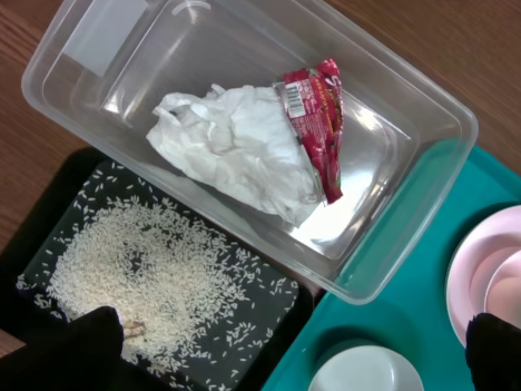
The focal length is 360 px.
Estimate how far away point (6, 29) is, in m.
0.352
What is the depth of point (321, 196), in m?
0.357
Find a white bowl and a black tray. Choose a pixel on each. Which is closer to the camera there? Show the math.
White bowl: at (367, 372), depth ≈ 39.6 cm
Black tray: at (7, 308), depth ≈ 35.7 cm
Depths: 35.7 < 39.6
Answer: black tray
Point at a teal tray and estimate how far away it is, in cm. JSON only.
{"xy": [402, 321], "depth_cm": 40.2}
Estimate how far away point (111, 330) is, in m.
0.091
